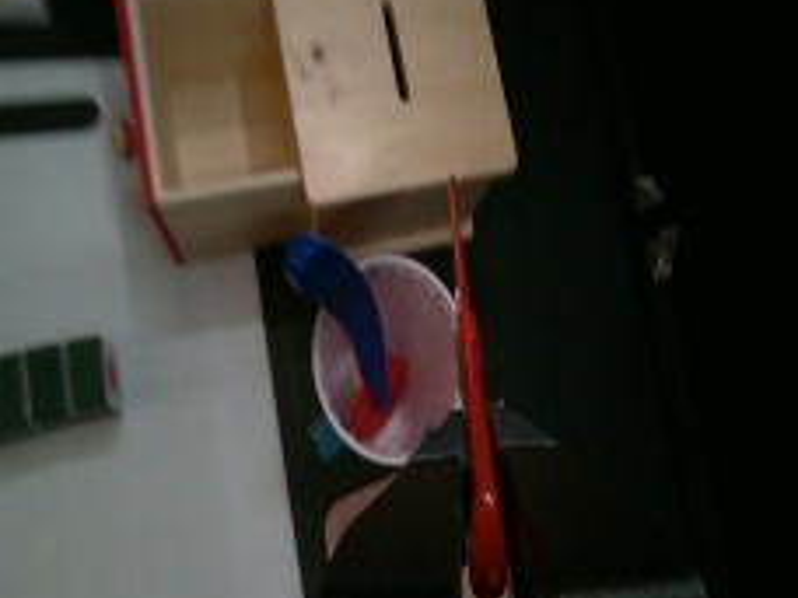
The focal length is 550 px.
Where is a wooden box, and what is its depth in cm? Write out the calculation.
Pixel: (334, 89)
Edge pixels: (135, 117), (496, 67)
Span in pixels = √((496 − 135)² + (117 − 67)²) = 364 px
Physical span ≈ 23.6 cm
Distance from the camera = focal length × physical span ÷ span in pixels = 550 × 23.6 ÷ 364 = 35.7 cm
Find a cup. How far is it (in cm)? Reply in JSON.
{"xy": [414, 305], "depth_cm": 39.2}
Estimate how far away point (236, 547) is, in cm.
40.2
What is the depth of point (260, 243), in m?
0.422
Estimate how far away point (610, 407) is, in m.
0.510
